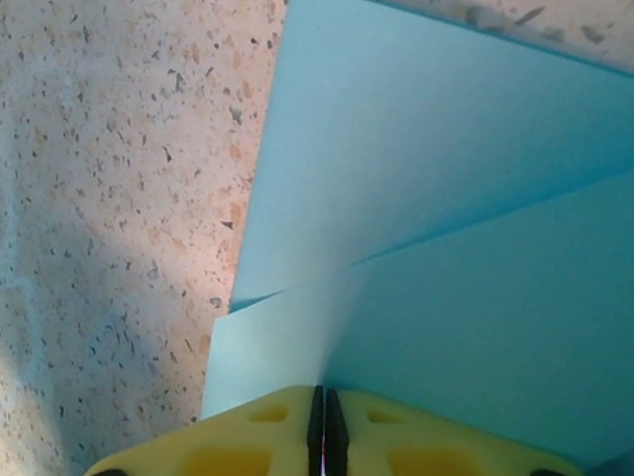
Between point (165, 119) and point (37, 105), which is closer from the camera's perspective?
point (165, 119)

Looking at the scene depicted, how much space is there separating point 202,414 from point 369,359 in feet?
0.161

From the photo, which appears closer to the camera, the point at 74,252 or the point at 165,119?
the point at 165,119

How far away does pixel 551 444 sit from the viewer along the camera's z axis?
7.1 cm

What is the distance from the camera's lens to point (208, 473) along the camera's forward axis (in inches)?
2.82

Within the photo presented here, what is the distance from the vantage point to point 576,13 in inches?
2.37

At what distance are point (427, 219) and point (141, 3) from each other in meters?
0.075

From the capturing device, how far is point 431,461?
71 mm

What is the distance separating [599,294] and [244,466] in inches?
1.89

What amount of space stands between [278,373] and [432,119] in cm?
5.5

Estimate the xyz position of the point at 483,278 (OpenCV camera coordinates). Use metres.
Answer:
(0.022, 0.005, 0.073)

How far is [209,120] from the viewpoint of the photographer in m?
0.103

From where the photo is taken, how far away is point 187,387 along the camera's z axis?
0.408ft

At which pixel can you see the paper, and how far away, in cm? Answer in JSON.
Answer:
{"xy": [501, 259], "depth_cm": 7.1}

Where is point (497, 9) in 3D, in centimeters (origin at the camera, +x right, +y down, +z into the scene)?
(2.2, -2.8, 6.6)

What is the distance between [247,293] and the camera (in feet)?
0.343

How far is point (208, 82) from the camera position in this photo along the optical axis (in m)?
0.101

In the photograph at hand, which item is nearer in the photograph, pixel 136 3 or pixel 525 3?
pixel 525 3
